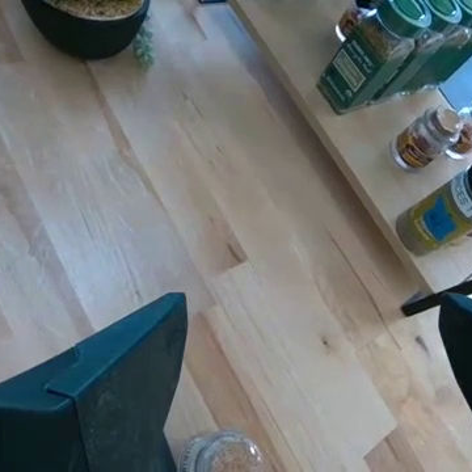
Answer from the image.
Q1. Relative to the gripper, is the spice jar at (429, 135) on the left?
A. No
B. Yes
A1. A

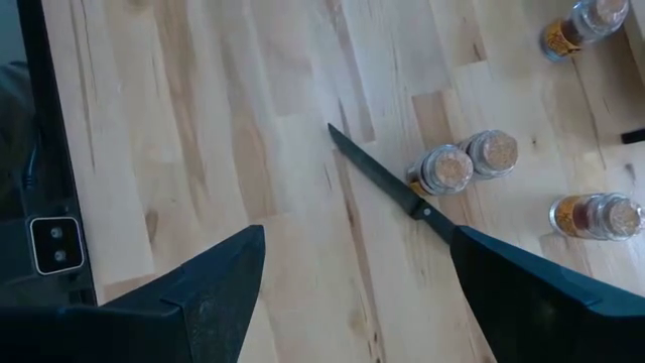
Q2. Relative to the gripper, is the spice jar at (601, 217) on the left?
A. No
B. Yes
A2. A

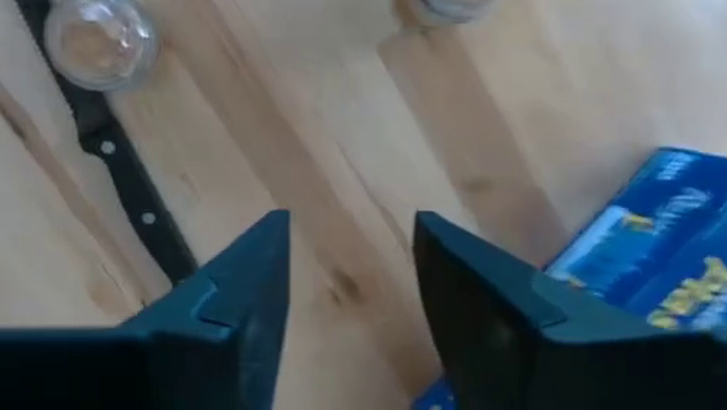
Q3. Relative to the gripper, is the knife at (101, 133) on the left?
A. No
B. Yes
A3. B

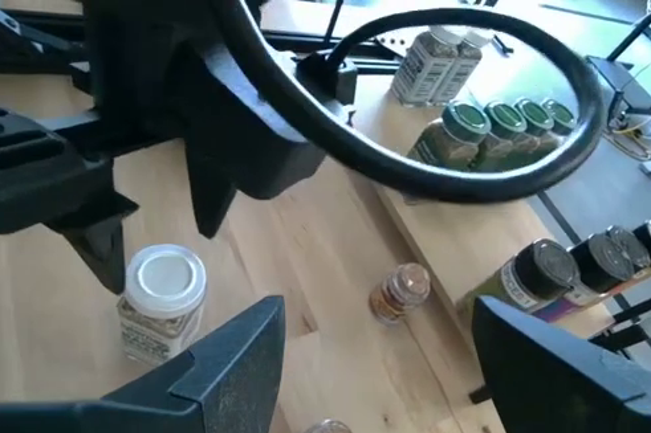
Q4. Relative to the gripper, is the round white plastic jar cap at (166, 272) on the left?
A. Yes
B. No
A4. A

